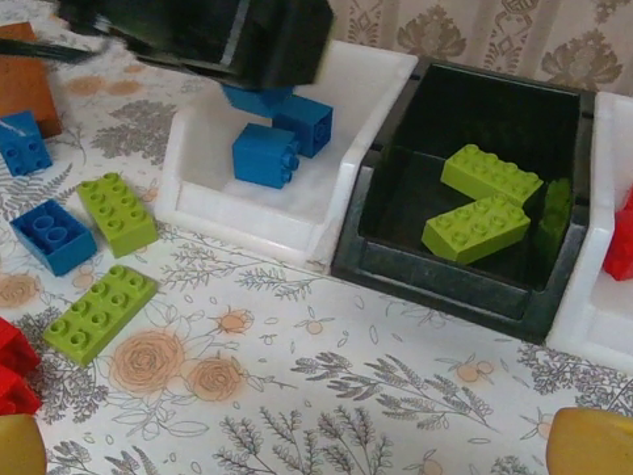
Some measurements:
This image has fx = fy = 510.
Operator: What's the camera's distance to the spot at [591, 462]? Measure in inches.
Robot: Approximately 3.3 in.
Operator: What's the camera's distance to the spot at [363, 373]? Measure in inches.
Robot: Approximately 11.2 in.
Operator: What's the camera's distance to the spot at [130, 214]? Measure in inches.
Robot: Approximately 13.1 in.
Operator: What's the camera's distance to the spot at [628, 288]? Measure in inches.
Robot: Approximately 13.1 in.
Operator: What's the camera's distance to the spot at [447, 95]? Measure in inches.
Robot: Approximately 15.1 in.
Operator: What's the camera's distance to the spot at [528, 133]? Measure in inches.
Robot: Approximately 14.9 in.
